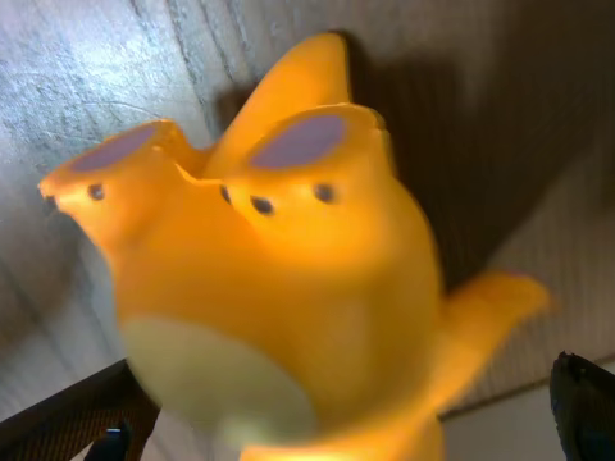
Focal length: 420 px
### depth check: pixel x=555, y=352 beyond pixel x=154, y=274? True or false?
True

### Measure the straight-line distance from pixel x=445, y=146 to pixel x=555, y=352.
Around 9.9 centimetres

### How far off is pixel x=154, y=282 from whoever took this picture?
Around 6.7 centimetres

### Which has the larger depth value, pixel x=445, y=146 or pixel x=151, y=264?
Pixel x=445, y=146

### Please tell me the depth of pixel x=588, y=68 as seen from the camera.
Around 10.5 centimetres

